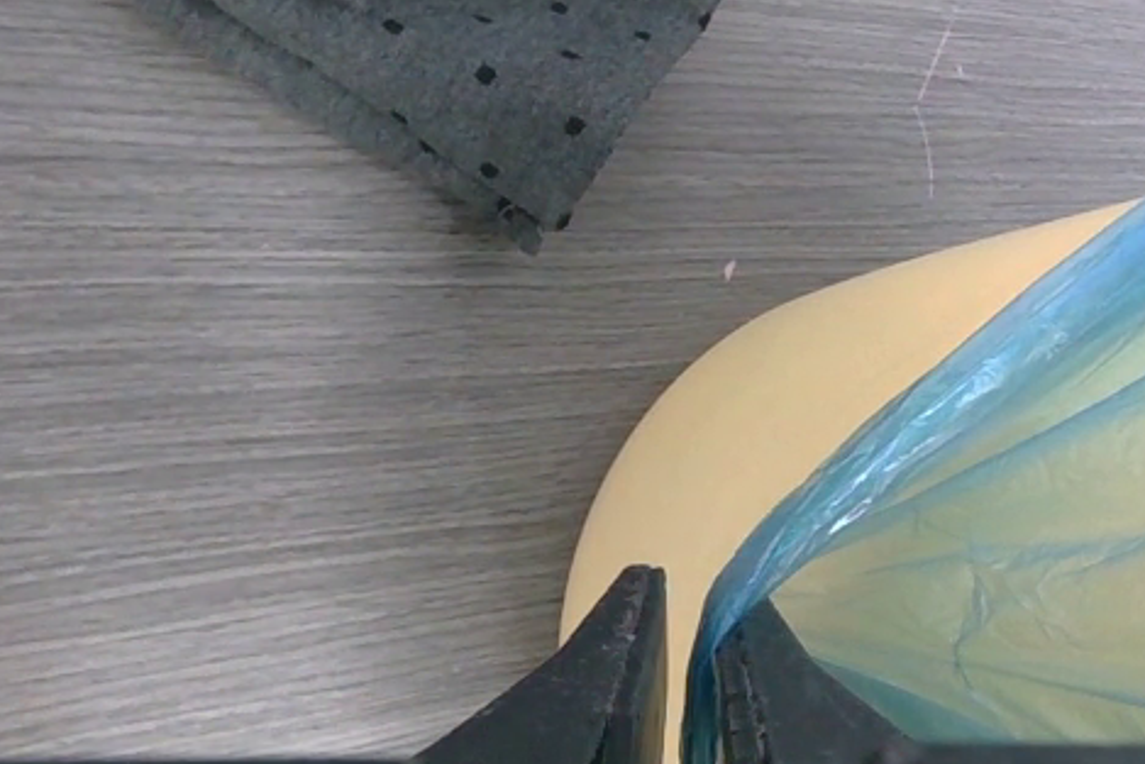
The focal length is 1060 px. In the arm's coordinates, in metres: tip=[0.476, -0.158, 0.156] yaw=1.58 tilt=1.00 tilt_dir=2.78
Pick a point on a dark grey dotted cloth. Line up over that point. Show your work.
Dark grey dotted cloth: at (462, 8)
Where the gripper would land: (435, 550)
Gap right in the image: about -0.006 m (as if seen from straight overhead; perspective puts the point's pixel right of the landing spot)
Gap up in the image: about 0.121 m
Image right, in the arm's axes = (cos(yaw), sin(yaw)) = (cos(1.58), sin(1.58)) = (-0.009, 1.000)
Image up, in the arm's axes = (-sin(yaw), cos(yaw)) = (-1.000, -0.009)
Move = gap right * image right + gap up * image up = -0.006 * (-0.009, 1.000) + 0.121 * (-1.000, -0.009) = (-0.121, -0.007) m
Target = tip + move = (0.476, -0.158) + (-0.121, -0.007) = (0.355, -0.165) m
Length of the move = sqrt((-0.121)^2 + (-0.007)^2) = 0.121 m
Lined up before the move (within 0.02 m)? 0.121 >= 0.02, so no
